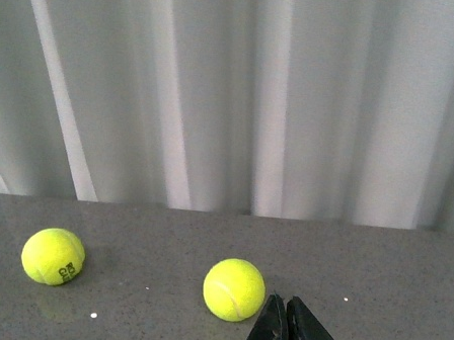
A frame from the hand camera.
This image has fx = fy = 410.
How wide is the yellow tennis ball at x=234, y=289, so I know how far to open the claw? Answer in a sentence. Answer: Edge to edge, the yellow tennis ball at x=234, y=289 spans 65 mm.
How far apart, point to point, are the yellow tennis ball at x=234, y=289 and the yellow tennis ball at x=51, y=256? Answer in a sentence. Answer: The actual distance between the yellow tennis ball at x=234, y=289 and the yellow tennis ball at x=51, y=256 is close to 222 mm.
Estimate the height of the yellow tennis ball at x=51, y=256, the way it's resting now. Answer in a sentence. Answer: The yellow tennis ball at x=51, y=256 stands 62 mm high.
